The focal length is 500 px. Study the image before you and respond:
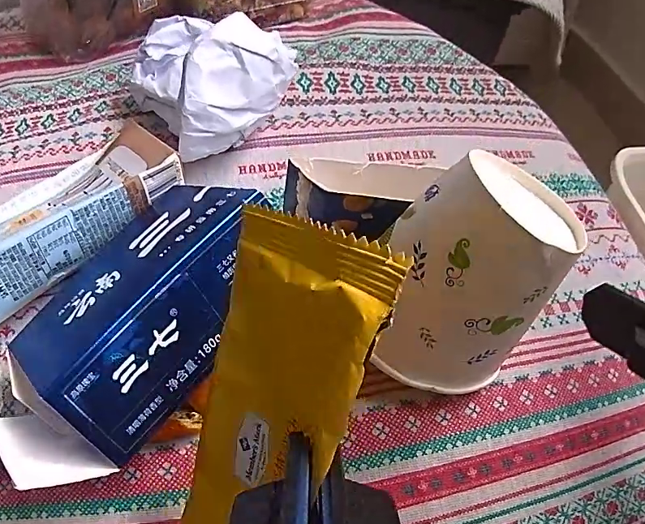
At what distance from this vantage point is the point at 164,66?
0.253 meters

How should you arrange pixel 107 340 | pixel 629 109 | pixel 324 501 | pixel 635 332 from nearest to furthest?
pixel 324 501 → pixel 635 332 → pixel 107 340 → pixel 629 109

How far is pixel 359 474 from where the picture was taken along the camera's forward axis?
0.609ft

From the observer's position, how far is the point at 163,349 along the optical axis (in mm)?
162

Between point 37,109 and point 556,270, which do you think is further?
point 37,109

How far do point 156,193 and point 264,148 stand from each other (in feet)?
0.269

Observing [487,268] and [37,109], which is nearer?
[487,268]

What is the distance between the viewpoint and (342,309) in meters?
0.102

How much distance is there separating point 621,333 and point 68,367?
168mm

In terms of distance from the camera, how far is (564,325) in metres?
0.237

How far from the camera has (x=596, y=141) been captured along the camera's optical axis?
0.763 m

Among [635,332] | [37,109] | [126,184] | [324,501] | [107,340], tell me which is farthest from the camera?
[37,109]

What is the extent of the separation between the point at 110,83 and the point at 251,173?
0.125m

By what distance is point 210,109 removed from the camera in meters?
0.223

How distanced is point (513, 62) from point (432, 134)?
0.582 meters

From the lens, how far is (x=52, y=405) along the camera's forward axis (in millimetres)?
135

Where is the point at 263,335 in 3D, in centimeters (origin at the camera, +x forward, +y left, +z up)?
(11.7, 1.4, -1.7)

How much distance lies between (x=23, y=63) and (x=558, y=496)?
423mm

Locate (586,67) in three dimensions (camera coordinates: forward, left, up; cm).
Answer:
(80.4, -49.4, 38.2)

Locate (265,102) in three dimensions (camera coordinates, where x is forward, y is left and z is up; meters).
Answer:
(0.246, 0.028, 0.082)

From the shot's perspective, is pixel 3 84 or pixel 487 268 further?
pixel 3 84

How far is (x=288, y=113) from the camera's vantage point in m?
0.295

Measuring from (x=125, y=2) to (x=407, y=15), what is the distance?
284mm
